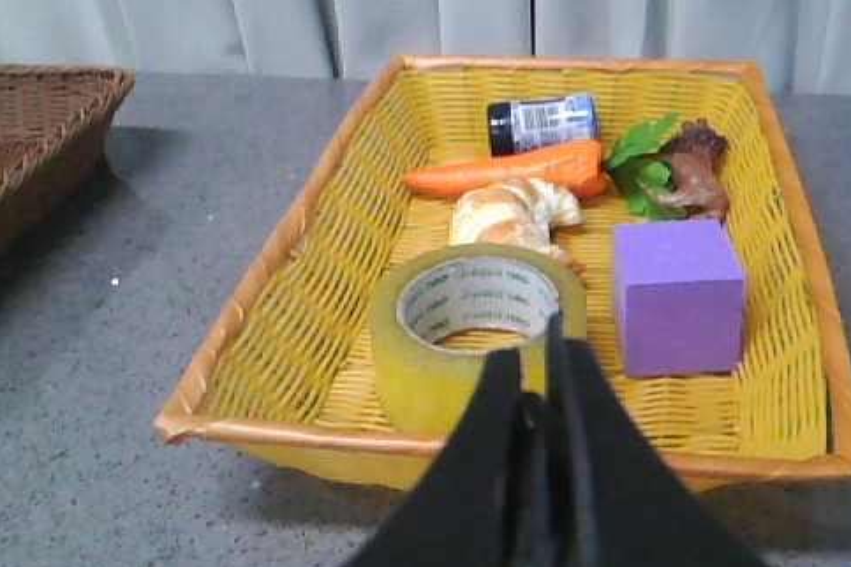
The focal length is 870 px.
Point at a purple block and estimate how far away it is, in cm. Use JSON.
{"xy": [677, 294], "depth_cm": 43.3}
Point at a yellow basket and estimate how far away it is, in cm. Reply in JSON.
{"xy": [268, 338], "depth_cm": 43.4}
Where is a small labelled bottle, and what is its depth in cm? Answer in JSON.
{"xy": [543, 120], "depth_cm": 62.7}
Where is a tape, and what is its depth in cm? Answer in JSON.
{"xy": [460, 333], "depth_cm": 49.3}
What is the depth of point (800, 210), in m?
0.484
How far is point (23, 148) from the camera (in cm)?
69.9
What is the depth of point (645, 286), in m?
0.430
